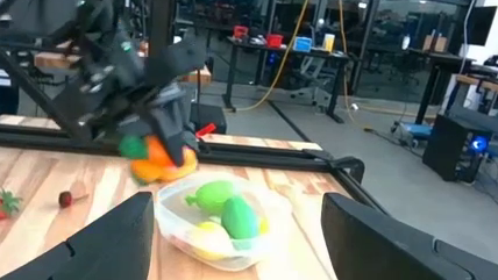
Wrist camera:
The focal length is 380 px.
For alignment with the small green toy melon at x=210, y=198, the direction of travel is left.
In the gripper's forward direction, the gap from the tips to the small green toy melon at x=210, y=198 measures 373 mm.
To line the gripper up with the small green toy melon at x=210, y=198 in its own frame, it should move 16 mm left and 201 mm down.
